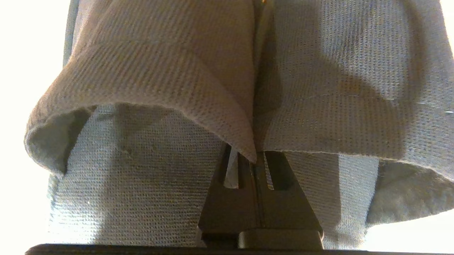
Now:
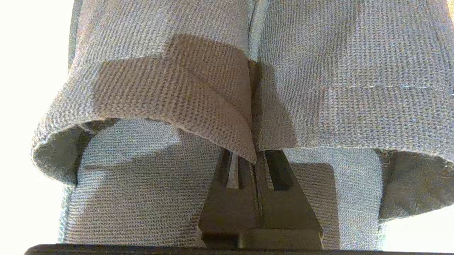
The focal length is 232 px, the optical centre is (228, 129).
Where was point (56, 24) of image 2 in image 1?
out of view
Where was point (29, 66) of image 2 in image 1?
out of view
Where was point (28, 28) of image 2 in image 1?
out of view
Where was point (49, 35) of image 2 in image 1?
out of view
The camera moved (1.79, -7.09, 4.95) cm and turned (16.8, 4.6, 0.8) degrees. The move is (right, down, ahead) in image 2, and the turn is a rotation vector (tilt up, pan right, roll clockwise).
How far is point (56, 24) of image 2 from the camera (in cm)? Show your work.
Match in image 1: out of view, so can't triangulate
Depth by eye ≈ 17.5 cm
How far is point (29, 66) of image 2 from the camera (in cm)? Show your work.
Match in image 1: out of view, so can't triangulate
Depth by eye ≈ 17.5 cm
